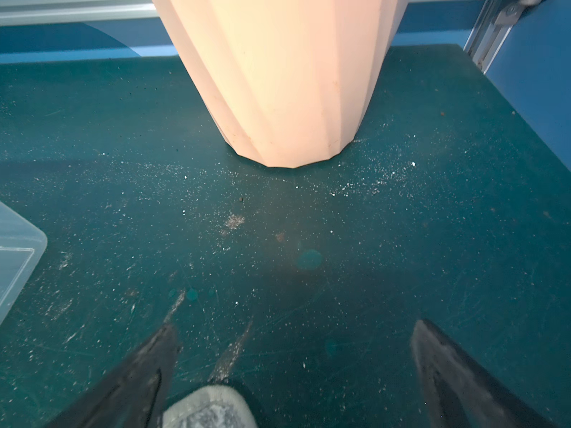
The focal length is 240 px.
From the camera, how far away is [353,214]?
0.661ft

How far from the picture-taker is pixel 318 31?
12.7cm

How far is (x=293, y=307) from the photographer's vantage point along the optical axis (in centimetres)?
16.5

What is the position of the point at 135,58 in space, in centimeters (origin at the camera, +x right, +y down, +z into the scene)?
(-24.0, -23.2, 37.6)

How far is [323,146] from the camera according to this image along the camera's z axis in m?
0.21

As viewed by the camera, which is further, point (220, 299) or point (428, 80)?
point (428, 80)

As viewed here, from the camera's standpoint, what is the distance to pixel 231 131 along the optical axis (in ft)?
0.69

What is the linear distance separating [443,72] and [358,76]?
237 mm

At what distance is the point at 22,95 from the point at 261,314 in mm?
444

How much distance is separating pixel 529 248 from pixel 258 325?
0.672 ft

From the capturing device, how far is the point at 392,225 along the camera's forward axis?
0.19m

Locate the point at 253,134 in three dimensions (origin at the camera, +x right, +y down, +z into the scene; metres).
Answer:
(-0.027, -0.062, 0.198)

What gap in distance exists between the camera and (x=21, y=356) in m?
0.16

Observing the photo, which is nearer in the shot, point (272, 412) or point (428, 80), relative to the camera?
point (272, 412)

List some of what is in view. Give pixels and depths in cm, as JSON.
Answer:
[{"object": "peach flower pot", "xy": [286, 81], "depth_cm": 15.0}]

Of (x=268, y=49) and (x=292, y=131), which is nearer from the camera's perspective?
(x=268, y=49)

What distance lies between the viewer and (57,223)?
21.0 centimetres

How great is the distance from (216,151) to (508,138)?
0.30 metres
